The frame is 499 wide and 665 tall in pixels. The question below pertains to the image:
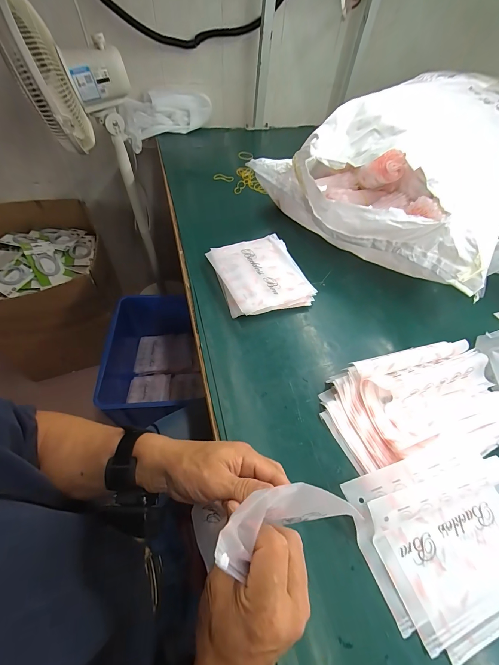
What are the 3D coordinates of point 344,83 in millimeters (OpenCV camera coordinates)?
(369, -969, 1100)

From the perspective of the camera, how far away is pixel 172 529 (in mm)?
495

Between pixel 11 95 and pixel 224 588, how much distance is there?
4.522ft

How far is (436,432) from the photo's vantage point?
38.4 cm

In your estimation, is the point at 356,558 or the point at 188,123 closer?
the point at 356,558

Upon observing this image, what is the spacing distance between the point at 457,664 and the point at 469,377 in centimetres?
34.4

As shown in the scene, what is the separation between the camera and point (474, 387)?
446 millimetres

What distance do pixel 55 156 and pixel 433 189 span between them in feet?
4.000

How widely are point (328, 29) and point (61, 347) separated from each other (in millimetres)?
1443

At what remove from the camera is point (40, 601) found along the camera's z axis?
8.20 inches

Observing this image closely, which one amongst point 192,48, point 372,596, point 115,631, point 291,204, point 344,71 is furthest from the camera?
point 344,71

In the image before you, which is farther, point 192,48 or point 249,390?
point 192,48

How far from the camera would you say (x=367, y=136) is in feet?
1.845

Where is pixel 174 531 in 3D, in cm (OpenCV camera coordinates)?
(-13.2, 34.9, 49.6)

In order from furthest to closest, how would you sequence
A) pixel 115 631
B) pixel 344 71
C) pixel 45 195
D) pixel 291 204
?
pixel 45 195 > pixel 344 71 > pixel 291 204 > pixel 115 631

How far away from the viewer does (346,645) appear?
28.0 cm

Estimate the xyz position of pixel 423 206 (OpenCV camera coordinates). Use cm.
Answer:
(38.2, -27.7, 62.2)

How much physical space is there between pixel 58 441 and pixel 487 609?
1.633 feet

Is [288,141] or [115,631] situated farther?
[288,141]

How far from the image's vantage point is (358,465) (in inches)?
14.79

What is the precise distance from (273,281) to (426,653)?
512mm

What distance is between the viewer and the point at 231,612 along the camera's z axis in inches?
8.01

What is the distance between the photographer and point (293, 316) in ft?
1.745
